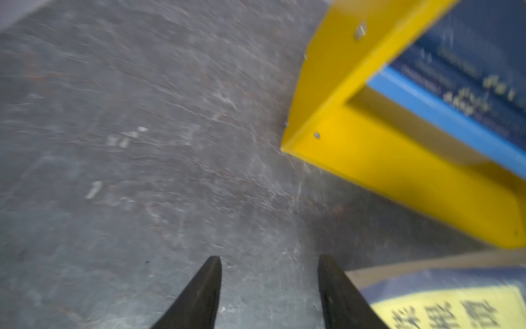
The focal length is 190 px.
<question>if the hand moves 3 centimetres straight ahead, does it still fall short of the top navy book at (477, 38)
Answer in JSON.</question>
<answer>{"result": true}</answer>
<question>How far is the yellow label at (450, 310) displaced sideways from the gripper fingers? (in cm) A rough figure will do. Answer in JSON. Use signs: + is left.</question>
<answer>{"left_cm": -13}</answer>
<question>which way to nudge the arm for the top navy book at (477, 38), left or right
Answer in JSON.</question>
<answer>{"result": "right"}</answer>
